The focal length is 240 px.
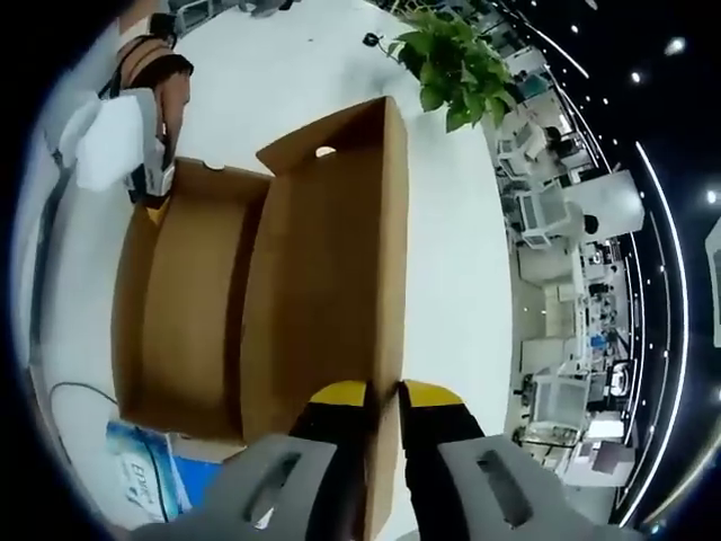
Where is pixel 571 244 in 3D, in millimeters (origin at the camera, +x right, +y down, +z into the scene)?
(2276, -359, 2064)

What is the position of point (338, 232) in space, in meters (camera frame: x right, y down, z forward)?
(-0.027, -0.031, 0.170)

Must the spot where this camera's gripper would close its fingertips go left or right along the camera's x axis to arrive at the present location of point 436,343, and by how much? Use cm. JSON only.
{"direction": "right", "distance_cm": 11.5}

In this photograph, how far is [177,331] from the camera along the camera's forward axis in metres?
0.21

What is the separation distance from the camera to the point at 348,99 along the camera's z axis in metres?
0.45

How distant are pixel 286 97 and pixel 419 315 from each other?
0.52 metres

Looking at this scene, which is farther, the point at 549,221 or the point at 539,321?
the point at 539,321

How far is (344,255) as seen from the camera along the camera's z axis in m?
0.16

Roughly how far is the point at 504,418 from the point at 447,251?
0.63 m

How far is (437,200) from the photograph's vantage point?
0.56 m

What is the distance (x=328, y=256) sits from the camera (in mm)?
168

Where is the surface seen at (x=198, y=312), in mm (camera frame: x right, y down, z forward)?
(-219, 47, 232)

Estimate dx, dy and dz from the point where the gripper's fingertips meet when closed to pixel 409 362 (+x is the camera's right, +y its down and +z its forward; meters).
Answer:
(0.052, 0.109, 0.297)

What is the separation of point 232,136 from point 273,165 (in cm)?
18.1

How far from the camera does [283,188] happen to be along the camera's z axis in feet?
0.71

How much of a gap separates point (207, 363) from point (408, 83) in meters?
0.66

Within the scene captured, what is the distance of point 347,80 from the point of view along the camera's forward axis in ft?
1.50

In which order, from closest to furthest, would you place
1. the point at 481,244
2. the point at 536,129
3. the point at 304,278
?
the point at 304,278
the point at 481,244
the point at 536,129

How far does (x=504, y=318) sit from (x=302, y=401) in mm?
702

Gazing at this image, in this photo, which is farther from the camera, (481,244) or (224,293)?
(481,244)

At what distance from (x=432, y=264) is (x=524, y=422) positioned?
3.62m

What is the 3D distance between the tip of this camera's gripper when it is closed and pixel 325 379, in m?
0.05

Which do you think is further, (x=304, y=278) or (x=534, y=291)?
(x=534, y=291)

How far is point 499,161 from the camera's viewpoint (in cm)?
212.9

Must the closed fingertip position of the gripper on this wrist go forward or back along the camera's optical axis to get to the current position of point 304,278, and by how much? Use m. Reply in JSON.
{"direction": "forward", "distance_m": 0.045}

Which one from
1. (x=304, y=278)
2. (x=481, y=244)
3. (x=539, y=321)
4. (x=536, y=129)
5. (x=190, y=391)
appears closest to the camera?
(x=304, y=278)

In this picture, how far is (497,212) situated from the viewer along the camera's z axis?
76.9 centimetres
